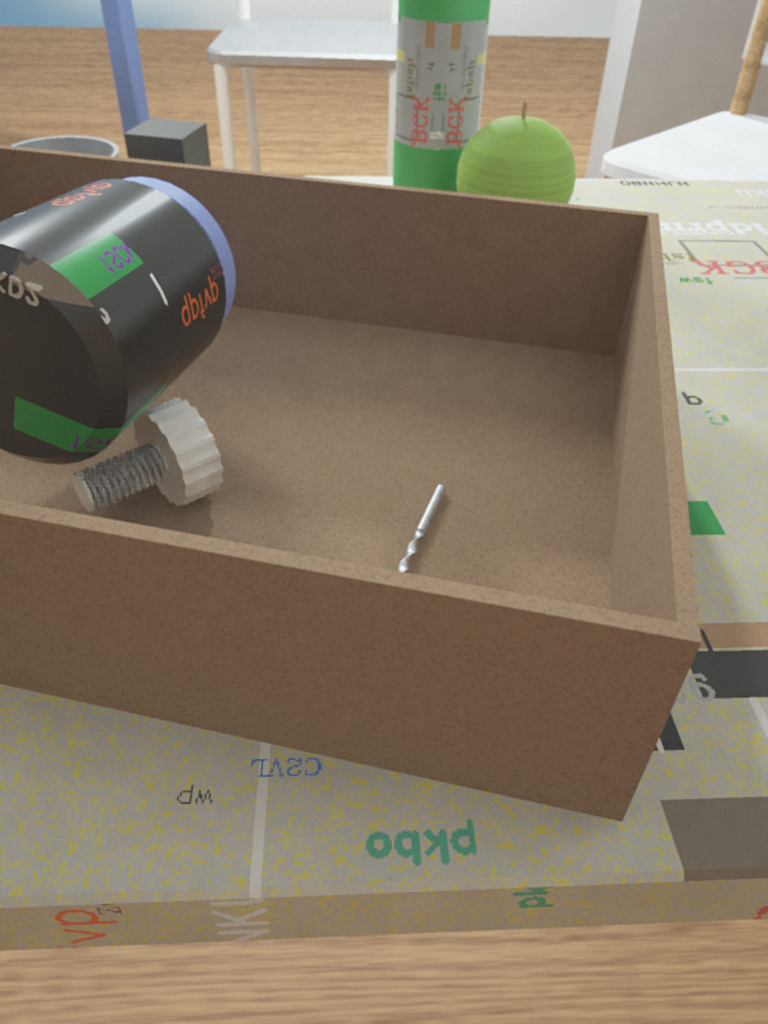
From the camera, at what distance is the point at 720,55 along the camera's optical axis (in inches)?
80.49

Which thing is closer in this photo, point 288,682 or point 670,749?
point 288,682

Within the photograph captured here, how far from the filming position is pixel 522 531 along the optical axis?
0.299 m

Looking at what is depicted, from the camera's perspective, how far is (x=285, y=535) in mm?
294

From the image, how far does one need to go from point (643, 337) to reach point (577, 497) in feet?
0.218

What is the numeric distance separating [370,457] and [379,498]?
0.090ft

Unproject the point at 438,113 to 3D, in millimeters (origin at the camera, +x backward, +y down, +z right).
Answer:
(-526, -266, 36)

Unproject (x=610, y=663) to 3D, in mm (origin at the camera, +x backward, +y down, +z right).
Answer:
(-176, 34, 51)

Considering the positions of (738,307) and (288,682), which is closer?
(288,682)

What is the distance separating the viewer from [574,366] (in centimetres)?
39.4

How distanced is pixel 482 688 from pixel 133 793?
4.03 inches

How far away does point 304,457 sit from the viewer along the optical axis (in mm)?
331

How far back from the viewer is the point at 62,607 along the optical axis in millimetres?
210

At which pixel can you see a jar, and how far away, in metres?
(103, 311), 0.234 metres

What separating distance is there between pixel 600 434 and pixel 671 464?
0.139 meters

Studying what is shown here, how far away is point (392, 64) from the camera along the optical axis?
66.10 inches

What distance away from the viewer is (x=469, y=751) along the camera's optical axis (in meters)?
0.210

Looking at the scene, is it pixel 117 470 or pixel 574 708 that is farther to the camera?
pixel 117 470
